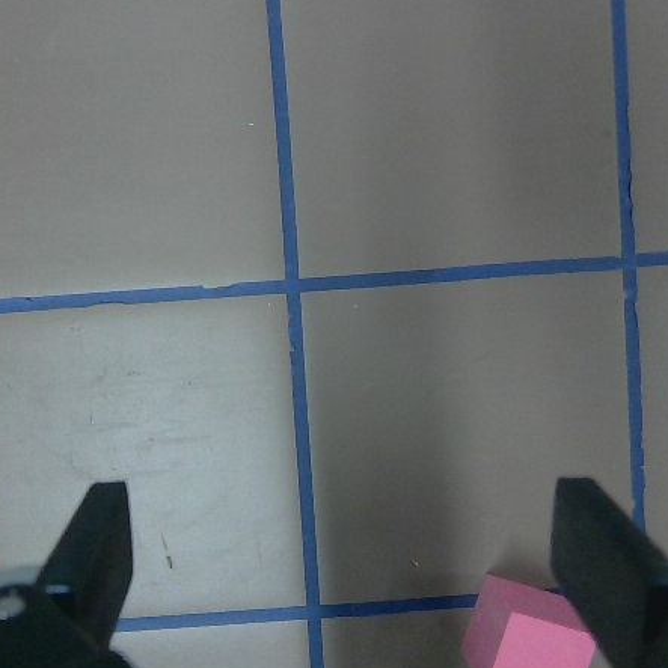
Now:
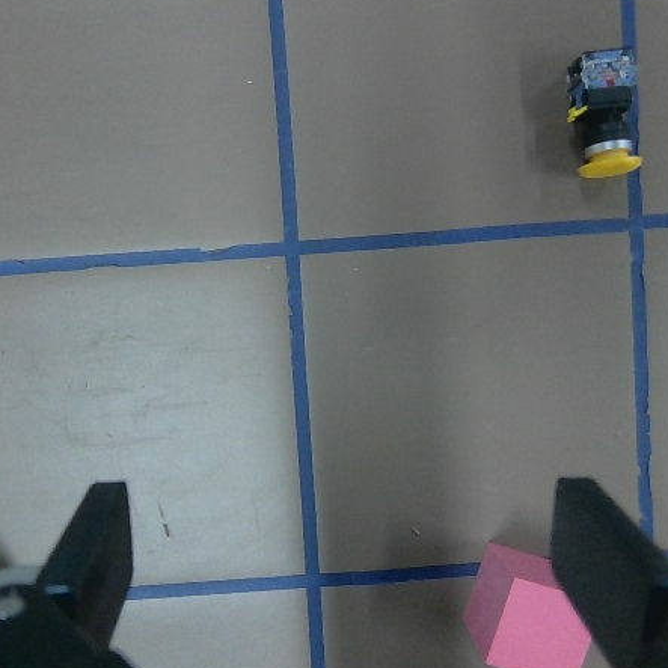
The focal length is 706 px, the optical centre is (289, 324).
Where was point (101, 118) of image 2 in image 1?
[107, 159]
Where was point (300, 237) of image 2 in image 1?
[301, 275]
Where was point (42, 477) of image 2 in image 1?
[48, 510]
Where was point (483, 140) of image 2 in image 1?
[479, 181]
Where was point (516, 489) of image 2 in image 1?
[513, 522]
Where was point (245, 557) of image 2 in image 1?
[246, 589]
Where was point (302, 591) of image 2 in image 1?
[302, 623]
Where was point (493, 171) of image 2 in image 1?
[490, 210]
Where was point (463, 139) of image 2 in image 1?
[460, 180]
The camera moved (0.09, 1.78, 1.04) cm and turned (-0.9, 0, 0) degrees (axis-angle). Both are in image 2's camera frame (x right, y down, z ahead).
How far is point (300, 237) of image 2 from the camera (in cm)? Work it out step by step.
In image 1: (301, 275)
Lens distortion: small
Corrected for the turn = (301, 275) rotated by (0.9, 0, 0) degrees = (301, 264)
Parallax in y = 264 - 237 = 27 px
Pixels from centre = 264 - 324 = -60 px
Depth = (focal length · move down - pixels from centre · move ahead) / parallax = (706 · 1.78 - (-60) · 1.04) / 27 = (1256.68 - (-62.4)) / 27 = 1319.08 / 27 = 48.9 cm
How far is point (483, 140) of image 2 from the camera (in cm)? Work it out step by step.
In image 1: (479, 181)
Lens distortion: small
Corrected for the turn = (479, 181) rotated by (0.9, 0, 0) degrees = (480, 169)
Parallax in y = 169 - 140 = 29 px
Pixels from centre = 169 - 324 = -155 px
Depth = (focal length · move down - pixels from centre · move ahead) / parallax = (706 · 1.78 - (-155) · 1.04) / 29 = (1256.68 - (-161.2)) / 29 = 1417.88 / 29 = 48.9 cm
